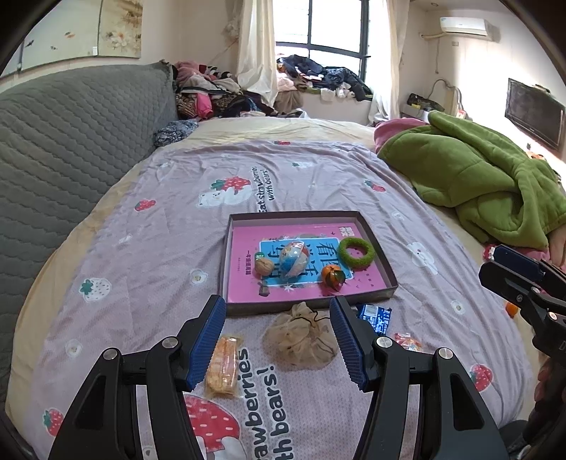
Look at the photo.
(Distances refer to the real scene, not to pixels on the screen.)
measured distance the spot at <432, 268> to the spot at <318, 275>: 26 cm
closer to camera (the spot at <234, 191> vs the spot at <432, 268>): the spot at <432, 268>
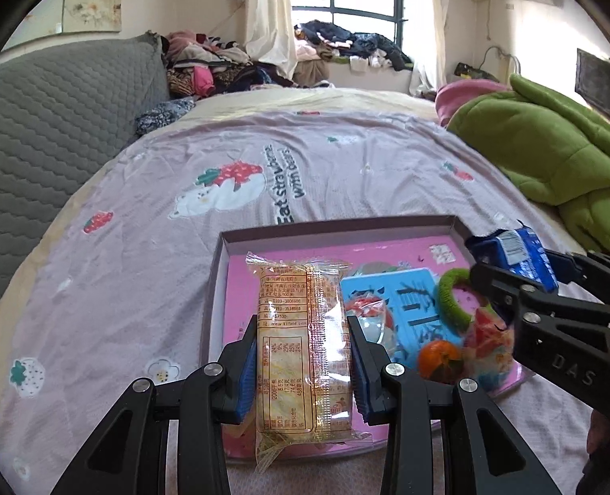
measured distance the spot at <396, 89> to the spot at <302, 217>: 274 cm
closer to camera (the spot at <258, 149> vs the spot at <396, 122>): the spot at <258, 149>
